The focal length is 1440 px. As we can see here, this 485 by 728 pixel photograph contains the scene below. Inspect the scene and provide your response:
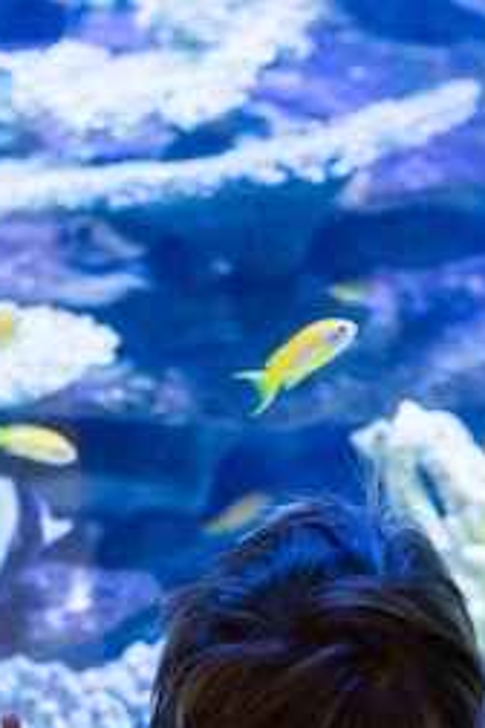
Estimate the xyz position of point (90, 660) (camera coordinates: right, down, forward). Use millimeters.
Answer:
(-479, 926, 4480)

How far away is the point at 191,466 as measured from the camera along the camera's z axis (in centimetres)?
512

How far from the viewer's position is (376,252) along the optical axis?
5967 millimetres

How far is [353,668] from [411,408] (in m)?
3.58

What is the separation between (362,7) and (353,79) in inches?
24.6

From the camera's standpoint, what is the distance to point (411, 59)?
7.04 meters

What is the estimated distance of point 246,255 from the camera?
18.1ft

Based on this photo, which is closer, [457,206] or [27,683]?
[27,683]

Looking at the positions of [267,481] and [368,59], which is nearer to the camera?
[267,481]

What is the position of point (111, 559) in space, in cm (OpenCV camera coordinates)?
(-44, 65, 480)

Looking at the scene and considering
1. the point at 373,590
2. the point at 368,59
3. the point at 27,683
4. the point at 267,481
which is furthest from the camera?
the point at 368,59

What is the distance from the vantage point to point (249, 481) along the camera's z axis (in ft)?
18.1

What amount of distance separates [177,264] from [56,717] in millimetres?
1929

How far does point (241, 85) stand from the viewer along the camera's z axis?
20.2 feet

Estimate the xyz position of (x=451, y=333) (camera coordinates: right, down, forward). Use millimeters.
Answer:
(864, -124, 5978)

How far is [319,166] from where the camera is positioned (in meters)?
5.56

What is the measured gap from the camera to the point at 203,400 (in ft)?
16.9

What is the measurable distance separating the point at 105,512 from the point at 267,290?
46.3 inches

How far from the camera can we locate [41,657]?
445cm

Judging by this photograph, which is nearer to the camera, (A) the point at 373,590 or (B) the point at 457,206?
(A) the point at 373,590

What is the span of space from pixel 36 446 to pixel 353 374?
1713mm

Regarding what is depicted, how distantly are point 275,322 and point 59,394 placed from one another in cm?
106

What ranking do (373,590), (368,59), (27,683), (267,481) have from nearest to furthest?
(373,590) < (27,683) < (267,481) < (368,59)
